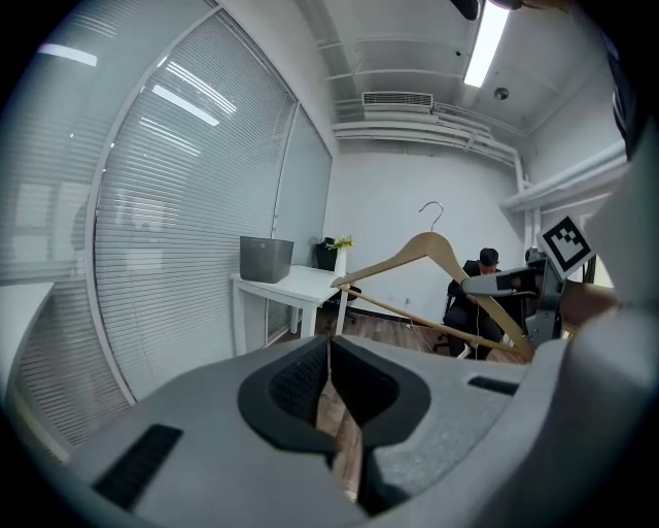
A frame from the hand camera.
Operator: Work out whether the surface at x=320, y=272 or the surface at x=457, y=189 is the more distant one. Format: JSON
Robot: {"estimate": "surface at x=457, y=189"}
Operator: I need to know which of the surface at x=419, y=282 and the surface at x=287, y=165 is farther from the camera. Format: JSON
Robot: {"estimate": "surface at x=419, y=282"}
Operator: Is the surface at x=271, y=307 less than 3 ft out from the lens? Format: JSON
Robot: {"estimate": false}
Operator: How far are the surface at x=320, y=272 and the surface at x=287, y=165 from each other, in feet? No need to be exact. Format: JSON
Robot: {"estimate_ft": 3}
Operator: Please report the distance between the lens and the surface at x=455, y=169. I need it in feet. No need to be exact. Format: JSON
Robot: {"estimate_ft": 6}
